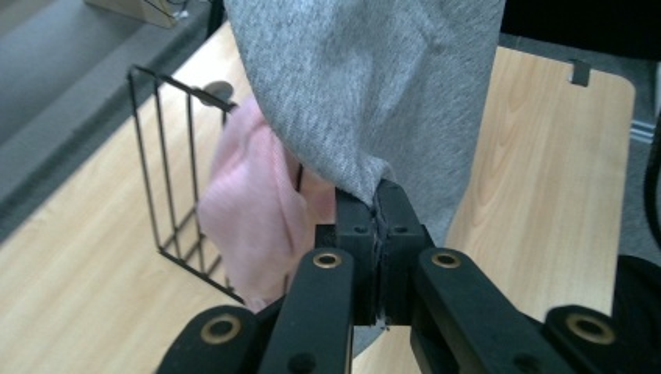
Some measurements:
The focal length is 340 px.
**Question:** Camera distance of the pink cloth at (250, 211)?
**Answer:** Around 8.0in.

**Question:** Guess how far pixel (451, 243) is from the lens.
**Answer:** Around 13.5in.

**Question:** How far off is pixel (173, 151) from whoever took this picture?
**Answer:** Around 16.9in.

